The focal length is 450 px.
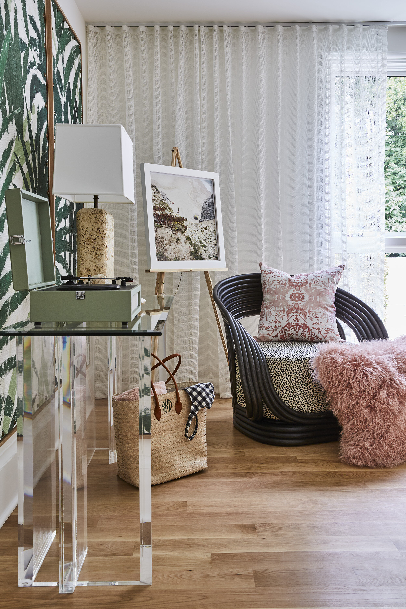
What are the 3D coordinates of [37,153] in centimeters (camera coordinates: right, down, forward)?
(-77, -71, 210)

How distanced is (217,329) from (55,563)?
80.7 inches

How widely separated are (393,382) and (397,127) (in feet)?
7.42

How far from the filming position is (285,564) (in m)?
1.41

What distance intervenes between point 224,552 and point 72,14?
300 cm

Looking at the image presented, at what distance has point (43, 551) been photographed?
1462mm

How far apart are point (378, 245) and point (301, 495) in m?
2.02

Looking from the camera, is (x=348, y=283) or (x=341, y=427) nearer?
(x=341, y=427)

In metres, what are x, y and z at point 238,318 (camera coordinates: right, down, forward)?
(0.22, 0.08, 2.77)

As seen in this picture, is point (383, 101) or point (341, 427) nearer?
point (341, 427)

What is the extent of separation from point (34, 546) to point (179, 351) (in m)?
1.89

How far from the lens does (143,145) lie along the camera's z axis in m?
3.17

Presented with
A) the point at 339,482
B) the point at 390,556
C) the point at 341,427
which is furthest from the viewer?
the point at 341,427

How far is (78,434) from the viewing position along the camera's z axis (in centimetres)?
145

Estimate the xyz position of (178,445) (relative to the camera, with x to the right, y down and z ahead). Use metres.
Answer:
(-0.11, 0.61, 1.96)

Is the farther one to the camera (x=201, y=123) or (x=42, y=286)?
(x=201, y=123)

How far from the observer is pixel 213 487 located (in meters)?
1.92

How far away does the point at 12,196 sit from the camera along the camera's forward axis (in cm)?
129

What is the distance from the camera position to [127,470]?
1890 millimetres

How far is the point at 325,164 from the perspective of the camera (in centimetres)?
320

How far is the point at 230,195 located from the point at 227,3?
1184 millimetres

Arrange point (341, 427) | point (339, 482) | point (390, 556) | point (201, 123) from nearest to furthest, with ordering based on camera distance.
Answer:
point (390, 556) → point (339, 482) → point (341, 427) → point (201, 123)

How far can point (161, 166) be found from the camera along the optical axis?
2705mm
